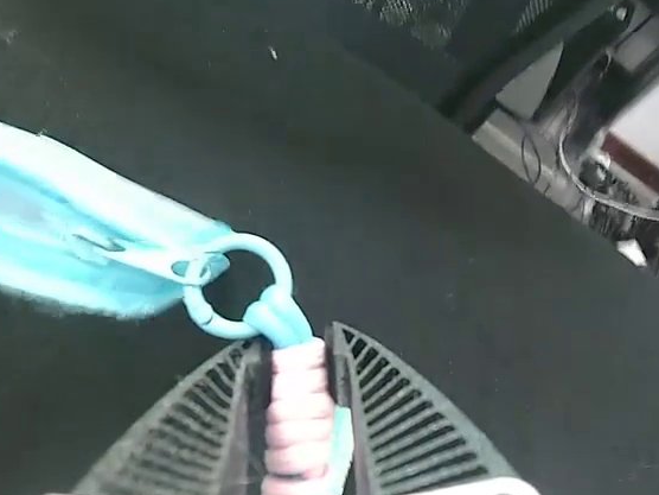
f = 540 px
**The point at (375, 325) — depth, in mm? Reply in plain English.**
It's about 318 millimetres away.

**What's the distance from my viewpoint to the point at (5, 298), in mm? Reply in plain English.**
That's 267 millimetres.

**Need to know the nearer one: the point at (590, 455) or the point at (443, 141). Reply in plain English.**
The point at (590, 455) is closest.

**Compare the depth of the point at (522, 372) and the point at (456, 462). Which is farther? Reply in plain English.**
The point at (522, 372) lies farther out.

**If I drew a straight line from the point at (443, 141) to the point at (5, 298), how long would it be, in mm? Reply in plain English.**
Estimated: 296 millimetres.

